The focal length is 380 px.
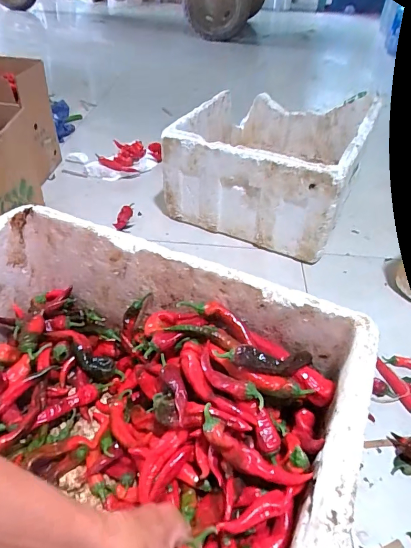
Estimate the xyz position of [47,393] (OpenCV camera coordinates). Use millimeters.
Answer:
(-241, 182, 583)

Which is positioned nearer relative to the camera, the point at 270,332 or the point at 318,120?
the point at 270,332

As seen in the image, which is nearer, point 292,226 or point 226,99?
point 292,226

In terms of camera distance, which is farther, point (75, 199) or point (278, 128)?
point (278, 128)

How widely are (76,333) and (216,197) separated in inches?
19.85

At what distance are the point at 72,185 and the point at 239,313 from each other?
867 millimetres

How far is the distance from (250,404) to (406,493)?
0.323m

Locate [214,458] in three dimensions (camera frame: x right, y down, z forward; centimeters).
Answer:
(1.1, 21.1, 43.8)

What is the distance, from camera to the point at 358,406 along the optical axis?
1.297ft

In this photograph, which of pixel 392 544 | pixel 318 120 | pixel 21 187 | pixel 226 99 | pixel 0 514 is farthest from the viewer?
pixel 318 120

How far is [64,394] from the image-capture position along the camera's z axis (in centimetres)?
59.5

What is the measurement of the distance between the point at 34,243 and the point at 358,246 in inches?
32.29

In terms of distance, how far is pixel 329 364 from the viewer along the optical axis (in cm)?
55.6

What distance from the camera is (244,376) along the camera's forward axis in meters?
0.480

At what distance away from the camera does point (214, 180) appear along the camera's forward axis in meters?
0.944

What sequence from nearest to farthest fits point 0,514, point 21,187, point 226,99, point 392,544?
point 0,514, point 392,544, point 21,187, point 226,99

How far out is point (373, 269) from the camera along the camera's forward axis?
3.197ft

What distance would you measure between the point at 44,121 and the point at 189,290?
849mm

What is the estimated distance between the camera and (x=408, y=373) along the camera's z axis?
0.738 meters

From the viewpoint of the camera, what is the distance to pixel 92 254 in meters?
0.623

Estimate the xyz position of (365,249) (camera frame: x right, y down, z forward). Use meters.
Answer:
(0.438, -0.067, 1.053)

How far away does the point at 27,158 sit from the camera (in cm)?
111.0

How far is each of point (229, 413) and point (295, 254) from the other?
59.0cm
